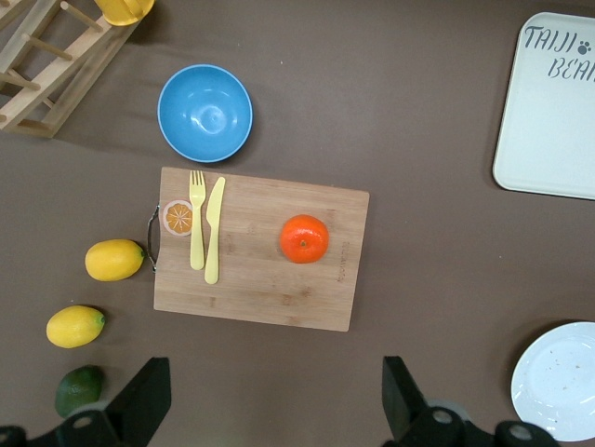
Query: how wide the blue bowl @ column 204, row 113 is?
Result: About 13.4 cm.
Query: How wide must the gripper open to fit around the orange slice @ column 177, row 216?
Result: About 4.8 cm.
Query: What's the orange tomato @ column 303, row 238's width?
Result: About 7.3 cm.
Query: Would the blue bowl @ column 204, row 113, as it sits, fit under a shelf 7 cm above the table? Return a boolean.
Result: True
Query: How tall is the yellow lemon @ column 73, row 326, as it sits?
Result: About 5.7 cm.
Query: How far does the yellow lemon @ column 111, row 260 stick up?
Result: About 5.6 cm.
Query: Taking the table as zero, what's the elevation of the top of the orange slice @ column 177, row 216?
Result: About 1.5 cm.
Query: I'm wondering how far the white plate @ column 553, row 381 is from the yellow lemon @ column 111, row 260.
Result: About 77.7 cm.
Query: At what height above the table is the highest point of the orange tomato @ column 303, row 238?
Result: About 7.0 cm.
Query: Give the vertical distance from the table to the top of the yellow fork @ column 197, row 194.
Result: About 1.7 cm.
